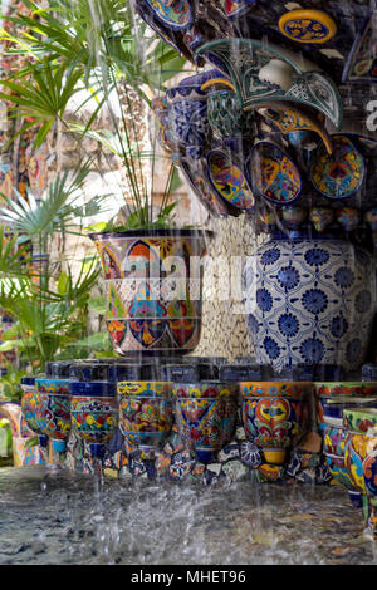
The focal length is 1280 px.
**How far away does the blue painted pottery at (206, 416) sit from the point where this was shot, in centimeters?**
Seen from the camera, the blue painted pottery at (206, 416) lies at a depth of 363.2 cm.

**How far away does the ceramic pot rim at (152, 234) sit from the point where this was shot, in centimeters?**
The estimated depth of the ceramic pot rim at (152, 234) from the camera is 423.9 cm.

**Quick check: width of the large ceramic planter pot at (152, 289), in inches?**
The large ceramic planter pot at (152, 289) is approximately 16.1 in in width.

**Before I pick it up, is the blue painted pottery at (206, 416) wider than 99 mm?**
yes

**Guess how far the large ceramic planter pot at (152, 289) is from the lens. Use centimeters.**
From where the picture was taken, the large ceramic planter pot at (152, 289) is about 423.7 cm away.

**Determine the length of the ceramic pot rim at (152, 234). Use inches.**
In real life, the ceramic pot rim at (152, 234) is about 16.6 in long.

